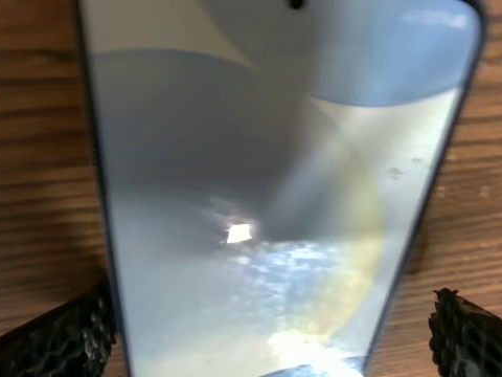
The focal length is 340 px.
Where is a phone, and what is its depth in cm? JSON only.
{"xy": [275, 104], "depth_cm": 7.0}
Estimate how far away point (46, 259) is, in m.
0.087
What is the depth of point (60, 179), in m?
0.078
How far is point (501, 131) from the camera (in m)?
0.084
